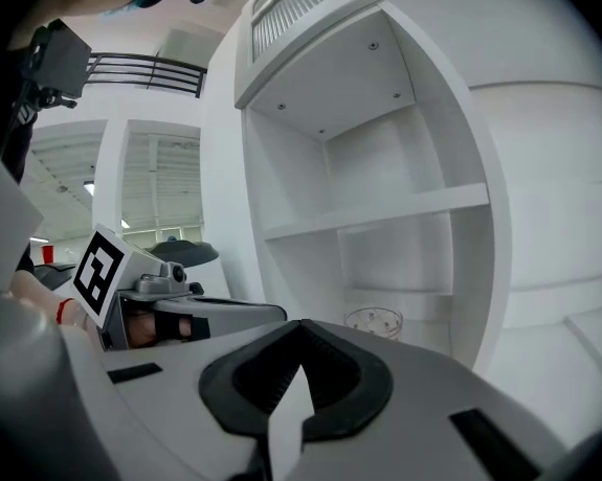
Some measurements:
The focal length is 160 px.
1. For this image, determine the depth of the spot at pixel [302, 251].
0.299m
2. What's the z-distance of the spot at pixel [296, 324] from the camera?
0.097m
3. Of the spot at pixel [357, 215] and the spot at pixel [269, 152], which lies nearer to the camera?
the spot at pixel [357, 215]
4. Is the distance from the camera to the spot at pixel [186, 338] greater than the distance to the spot at pixel [359, 221]? (Y/N)
N
5. please estimate depth for the spot at pixel [213, 255]
0.749m
